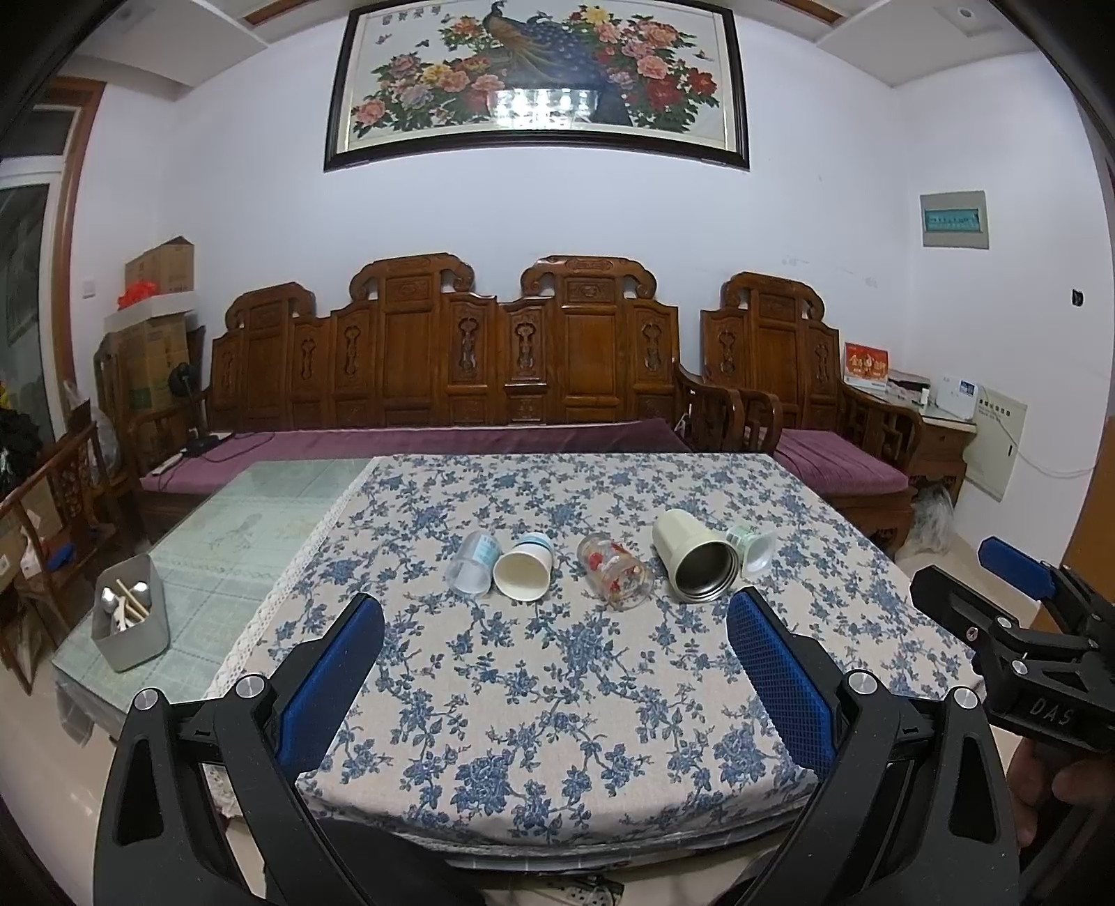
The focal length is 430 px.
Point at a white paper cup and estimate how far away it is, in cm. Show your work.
Position in the image: (520, 573)
Edges: (496, 561), (551, 569)
Size in pixels = √((551 − 496)² + (569 − 561)²) = 56 px
True size ≈ 6.9 cm
Distance from the camera = focal length × true size ÷ size in pixels = 430 × 6.9 ÷ 56 = 53.0 cm
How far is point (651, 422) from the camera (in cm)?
159.0
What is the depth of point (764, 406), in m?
1.116
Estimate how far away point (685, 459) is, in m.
0.978
